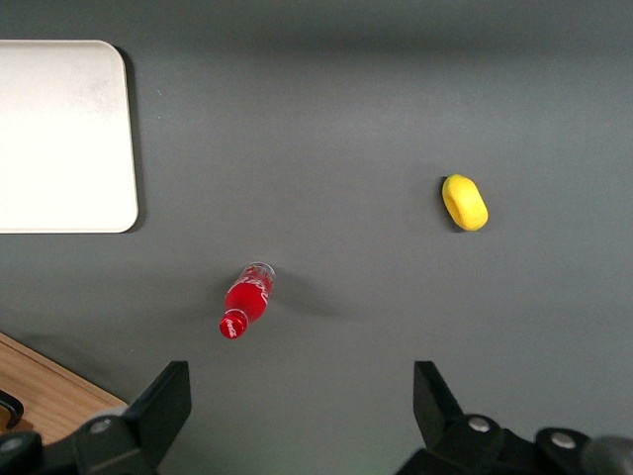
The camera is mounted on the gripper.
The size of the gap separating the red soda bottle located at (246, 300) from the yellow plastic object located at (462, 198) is 27.1 centimeters.
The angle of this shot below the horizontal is 79 degrees.
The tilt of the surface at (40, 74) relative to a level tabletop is 1 degree.
